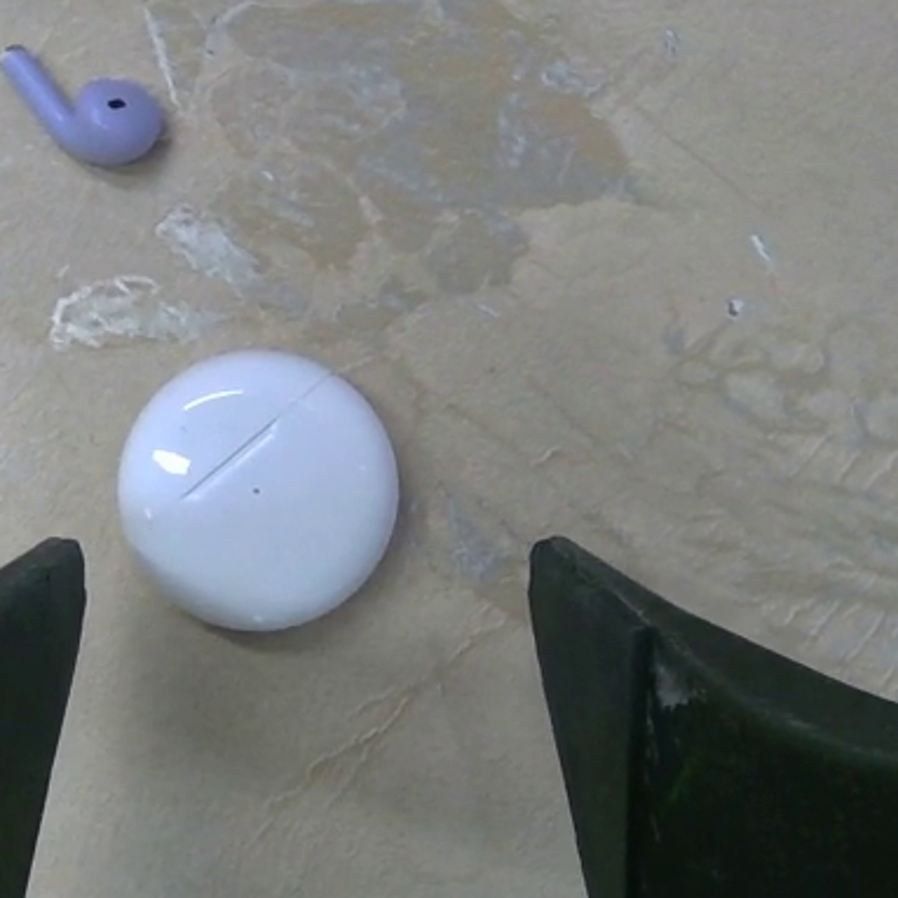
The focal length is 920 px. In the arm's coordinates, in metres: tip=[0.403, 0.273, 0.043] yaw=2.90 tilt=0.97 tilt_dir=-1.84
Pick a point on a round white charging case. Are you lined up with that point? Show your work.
Round white charging case: at (259, 465)
Going straight down, the gripper lands at: (305, 556)
Offset right in the picture ≈ -0.008 m
Offset up in the picture ≈ 0.016 m
Picture right, in the arm's axes = (cos(yaw), sin(yaw)) = (cos(2.90), sin(2.90)) = (-0.971, 0.239)
Picture up, in the arm's axes = (-sin(yaw), cos(yaw)) = (-0.239, -0.971)
Move = offset right · picture right + offset up · picture up = -0.008 · (-0.971, 0.239) + 0.016 · (-0.239, -0.971) = (0.004, -0.017) m
Target = tip + move = (0.403, 0.273) + (0.004, -0.017) = (0.407, 0.256) m
Length of the move = √(0.004² + (-0.017)²) = 0.017 m
Lined up (within 0.02 m)? 0.017 < 0.02, so yes
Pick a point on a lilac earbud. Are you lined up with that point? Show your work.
Lilac earbud: at (113, 125)
Going straight down, the gripper lands at: (305, 556)
Offset right in the picture ≈ -0.035 m
Offset up in the picture ≈ 0.078 m
Picture right, in the arm's axes = (cos(yaw), sin(yaw)) = (cos(2.90), sin(2.90)) = (-0.971, 0.239)
Picture up, in the arm's axes = (-sin(yaw), cos(yaw)) = (-0.239, -0.971)
Move = offset right · picture right + offset up · picture up = -0.035 · (-0.971, 0.239) + 0.078 · (-0.239, -0.971) = (0.015, -0.084) m
Target = tip + move = (0.403, 0.273) + (0.015, -0.084) = (0.418, 0.189) m
Length of the move = √(0.015² + (-0.084)²) = 0.085 m
Lined up (within 0.02 m)? 0.085 ≥ 0.02, so no
